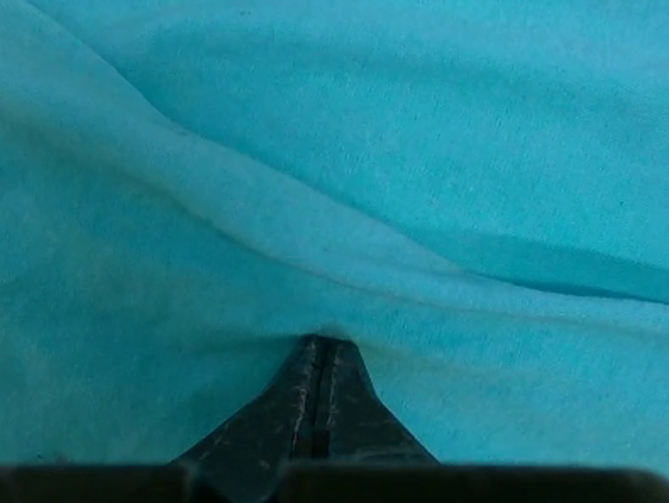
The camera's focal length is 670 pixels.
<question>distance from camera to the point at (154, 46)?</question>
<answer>13.6 centimetres.</answer>
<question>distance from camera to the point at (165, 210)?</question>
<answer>13.7 centimetres.</answer>
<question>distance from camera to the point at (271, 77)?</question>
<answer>13.9 centimetres.</answer>
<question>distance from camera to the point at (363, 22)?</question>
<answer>13.7 centimetres.</answer>
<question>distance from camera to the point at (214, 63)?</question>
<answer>13.8 centimetres.</answer>
